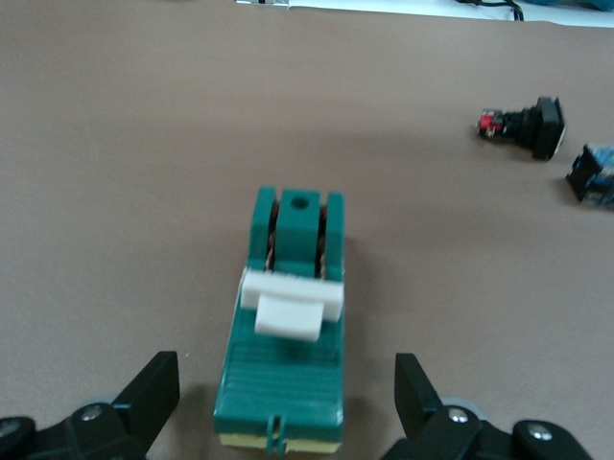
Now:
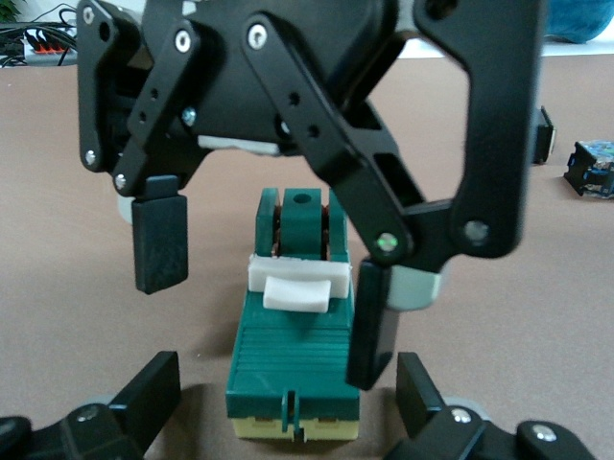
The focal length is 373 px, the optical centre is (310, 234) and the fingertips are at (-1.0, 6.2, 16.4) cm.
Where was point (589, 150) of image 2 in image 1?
[597, 156]
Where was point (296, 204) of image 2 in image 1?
[293, 210]
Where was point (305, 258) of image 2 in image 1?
[299, 274]
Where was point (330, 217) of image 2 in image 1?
[327, 226]
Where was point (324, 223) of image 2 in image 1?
[321, 228]
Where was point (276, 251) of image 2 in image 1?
[270, 262]
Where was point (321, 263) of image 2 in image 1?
[315, 283]
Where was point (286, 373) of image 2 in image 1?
[273, 397]
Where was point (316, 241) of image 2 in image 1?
[311, 249]
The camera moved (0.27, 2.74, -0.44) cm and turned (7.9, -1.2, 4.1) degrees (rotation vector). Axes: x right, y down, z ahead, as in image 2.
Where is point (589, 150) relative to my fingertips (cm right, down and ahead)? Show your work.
In image 1: (597, 156)
Lens distortion: small
With the camera's turn undone = (597, 156) rotated by (-7.9, 1.2, -4.1) degrees = (598, 187)
Parallax in y = 187 − 150 = 37 px
Pixels from centre = 187 − 234 = -47 px
Depth = (focal length × move down − pixels from centre × move ahead) ÷ parallax = (373 × 2.74 − (-47) × (-0.44)) ÷ 37 = (1022.02 − 20.68) ÷ 37 = 1001.34 ÷ 37 = 27.1 cm
Right of the camera ≈ 20.6 cm
Down from the camera ≈ -6.1 cm
Offset = (right, down, depth) − fingertips = (20.6, -6.1, 27.1) − (-1.0, 6.2, 16.4) = (21.6, -12.3, 10.7) cm
Between the fingers? no
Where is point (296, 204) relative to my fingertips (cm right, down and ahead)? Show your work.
In image 1: (293, 210)
Lens distortion: small
With the camera's turn undone = (293, 210) rotated by (-7.9, 1.2, -4.1) degrees = (301, 262)
Parallax in y = 262 − 204 = 58 px
Pixels from centre = 262 − 234 = 28 px
Depth = (focal length × move down − pixels from centre × move ahead) ÷ parallax = (373 × 2.74 − 28 × (-0.44)) ÷ 58 = (1022.02 − (-12.32)) ÷ 58 = 1034.34 ÷ 58 = 17.8 cm
Right of the camera = (x − centre x) × depth ÷ focal length = (296 − 310) × 17.8 ÷ 373 = -0.7 cm
Down from the camera = (y − centre y) × depth ÷ focal length = (204 − 234) × 17.8 ÷ 373 = -1.4 cm
Offset = (right, down, depth) − fingertips = (-0.7, -1.4, 17.8) − (-1.0, 6.2, 16.4) = (0.3, -7.6, 1.4) cm
Between the fingers? no
